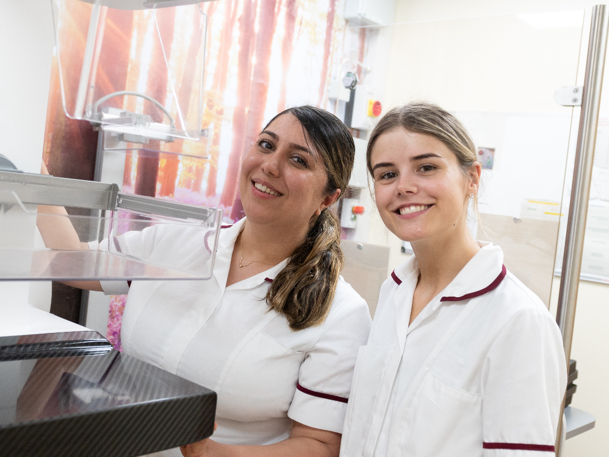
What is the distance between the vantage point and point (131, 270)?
846mm

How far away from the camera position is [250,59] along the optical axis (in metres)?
2.79

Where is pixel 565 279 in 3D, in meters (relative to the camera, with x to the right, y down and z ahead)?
(0.64, 0.12, 1.75)

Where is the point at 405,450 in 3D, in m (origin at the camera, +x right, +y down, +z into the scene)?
(0.16, 0.36, 1.15)

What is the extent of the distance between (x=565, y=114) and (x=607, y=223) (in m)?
1.21

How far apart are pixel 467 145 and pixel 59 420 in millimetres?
873

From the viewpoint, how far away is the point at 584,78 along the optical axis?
1.78m

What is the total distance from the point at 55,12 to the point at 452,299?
758 millimetres

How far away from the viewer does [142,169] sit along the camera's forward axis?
239 cm

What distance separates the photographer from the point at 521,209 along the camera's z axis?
197 centimetres

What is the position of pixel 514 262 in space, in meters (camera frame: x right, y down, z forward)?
(0.58, 0.09, 1.96)

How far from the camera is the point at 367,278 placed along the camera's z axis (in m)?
2.31

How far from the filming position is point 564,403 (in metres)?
2.02

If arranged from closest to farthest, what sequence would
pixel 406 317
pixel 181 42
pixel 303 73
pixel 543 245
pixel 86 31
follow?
pixel 86 31 → pixel 181 42 → pixel 406 317 → pixel 543 245 → pixel 303 73

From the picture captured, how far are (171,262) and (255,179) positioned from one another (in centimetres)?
52

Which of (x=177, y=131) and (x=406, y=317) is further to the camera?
(x=406, y=317)

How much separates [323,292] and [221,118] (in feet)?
4.98

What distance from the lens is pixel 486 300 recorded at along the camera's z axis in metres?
1.16

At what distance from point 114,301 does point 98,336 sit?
4.68 ft

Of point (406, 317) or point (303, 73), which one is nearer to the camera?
point (406, 317)

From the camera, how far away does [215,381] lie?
126 cm

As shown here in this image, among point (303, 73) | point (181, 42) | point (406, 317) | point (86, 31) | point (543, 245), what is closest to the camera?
point (86, 31)

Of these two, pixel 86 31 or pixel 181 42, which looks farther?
pixel 181 42
